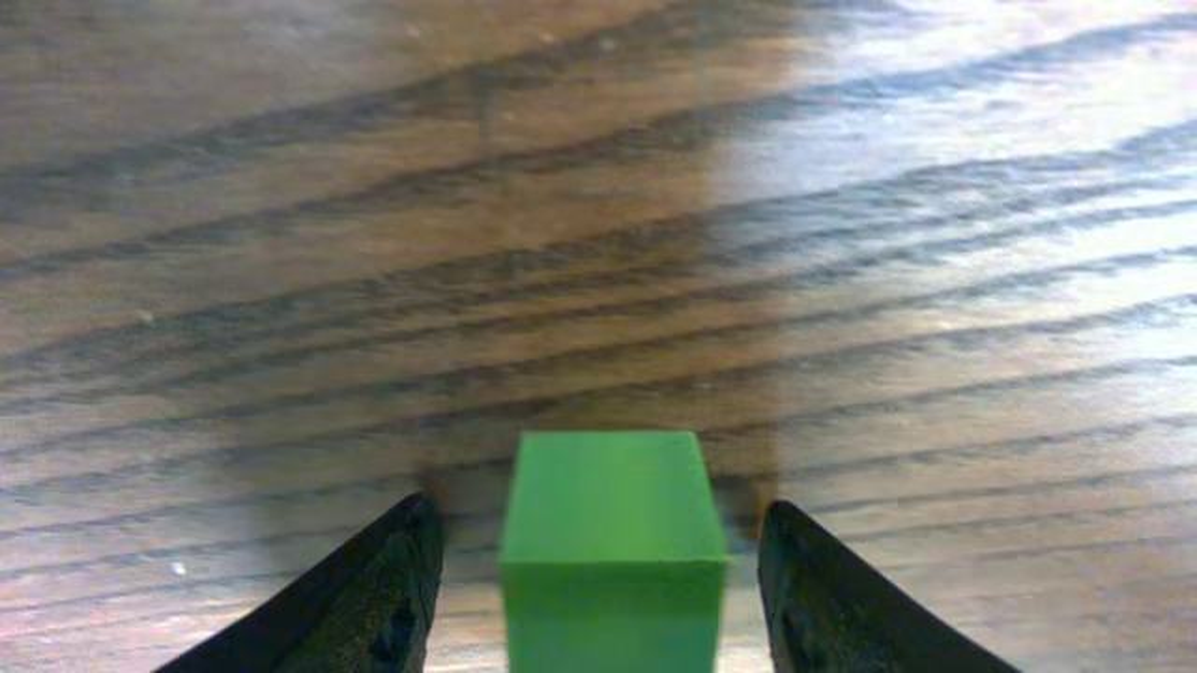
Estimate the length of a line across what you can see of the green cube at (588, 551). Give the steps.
True size ≈ 2.6 cm
Edges: (502, 551), (726, 551)
Apparent size = 726 − 502 = 224 px
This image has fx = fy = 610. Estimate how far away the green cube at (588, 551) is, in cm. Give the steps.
Distance = focal length × true size / apparent size = 610 × 2.6 / 224 = 7.1 cm
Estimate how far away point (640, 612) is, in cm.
7.1
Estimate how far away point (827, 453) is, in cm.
9.4
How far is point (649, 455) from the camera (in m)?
0.09
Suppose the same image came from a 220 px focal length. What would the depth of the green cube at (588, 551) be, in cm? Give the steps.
Distance = focal length × true size / apparent size = 220 × 2.6 / 224 = 2.6 cm
